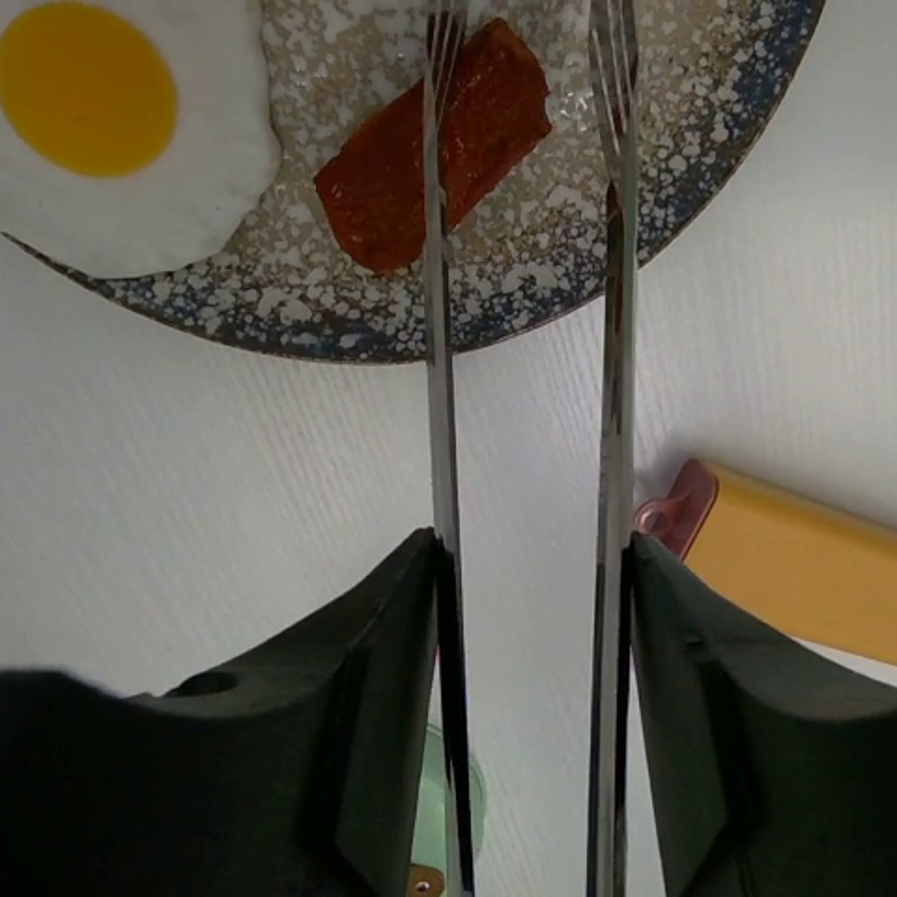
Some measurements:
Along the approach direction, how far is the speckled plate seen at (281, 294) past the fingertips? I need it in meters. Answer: It's 0.092m.
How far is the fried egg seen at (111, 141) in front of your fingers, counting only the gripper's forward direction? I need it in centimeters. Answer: I'd say 9.9cm.
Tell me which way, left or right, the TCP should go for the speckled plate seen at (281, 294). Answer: For the speckled plate seen at (281, 294), it's left.
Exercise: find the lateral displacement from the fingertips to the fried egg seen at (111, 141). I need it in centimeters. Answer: It comes to 11.1cm left.
